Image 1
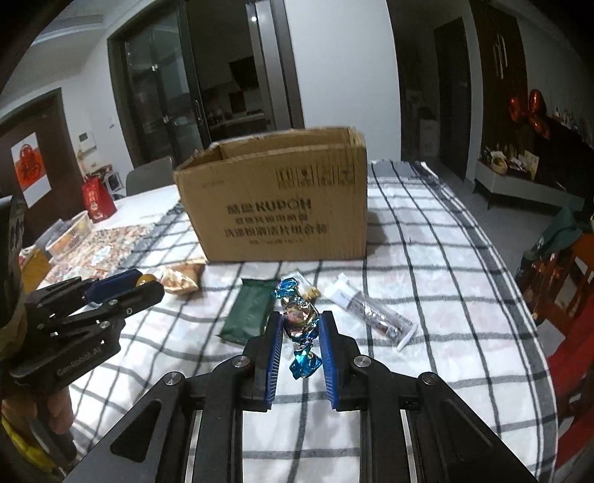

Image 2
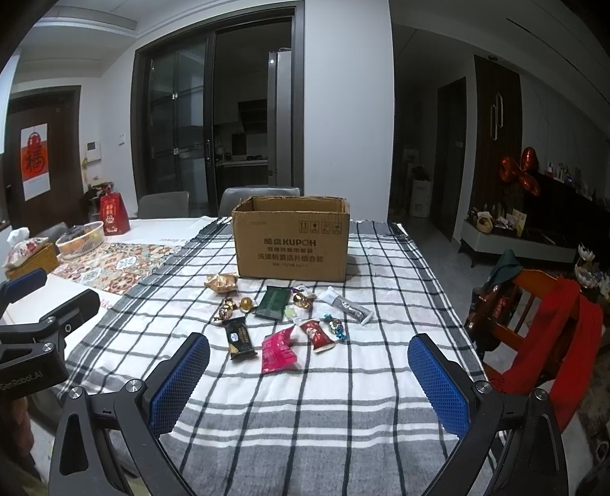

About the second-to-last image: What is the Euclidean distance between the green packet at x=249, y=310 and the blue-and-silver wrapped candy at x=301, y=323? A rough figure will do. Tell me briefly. Somewhere around 14 cm.
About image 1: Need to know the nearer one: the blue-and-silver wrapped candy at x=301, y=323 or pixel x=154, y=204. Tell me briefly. The blue-and-silver wrapped candy at x=301, y=323.
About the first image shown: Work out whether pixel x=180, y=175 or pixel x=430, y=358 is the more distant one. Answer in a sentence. Pixel x=180, y=175 is the farther one.
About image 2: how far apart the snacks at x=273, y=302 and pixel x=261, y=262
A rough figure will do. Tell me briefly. About 11 cm.
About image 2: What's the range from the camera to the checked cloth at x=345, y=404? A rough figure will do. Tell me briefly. 25 cm, roughly.
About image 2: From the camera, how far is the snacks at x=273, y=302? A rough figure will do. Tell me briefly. Close to 43 cm.
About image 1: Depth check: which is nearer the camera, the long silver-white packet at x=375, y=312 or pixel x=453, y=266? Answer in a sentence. It looks like the long silver-white packet at x=375, y=312 is nearer.
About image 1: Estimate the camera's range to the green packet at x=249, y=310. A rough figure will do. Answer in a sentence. The camera is 25 cm from the green packet at x=249, y=310.
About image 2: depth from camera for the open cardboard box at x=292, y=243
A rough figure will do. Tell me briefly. About 48 cm.
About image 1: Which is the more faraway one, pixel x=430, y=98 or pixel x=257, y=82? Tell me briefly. Pixel x=257, y=82, by depth.
